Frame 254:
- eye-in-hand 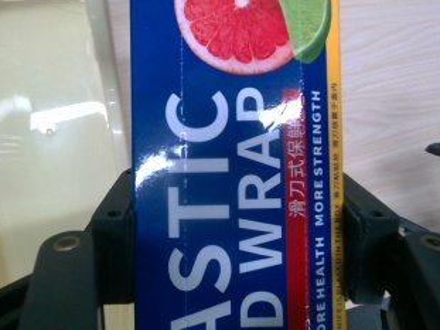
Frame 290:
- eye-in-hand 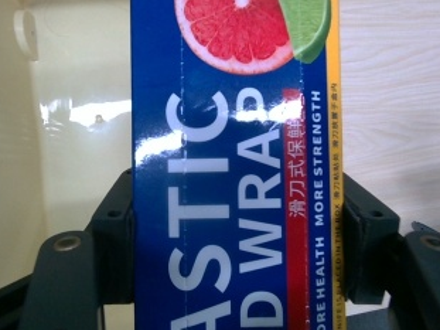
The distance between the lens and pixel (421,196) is 47 cm.
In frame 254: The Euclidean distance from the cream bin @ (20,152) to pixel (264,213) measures 33 cm.
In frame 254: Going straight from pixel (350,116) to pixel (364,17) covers 13 cm.
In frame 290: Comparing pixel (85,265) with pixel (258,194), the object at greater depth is pixel (258,194).
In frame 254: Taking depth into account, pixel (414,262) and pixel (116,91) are 19 cm apart.
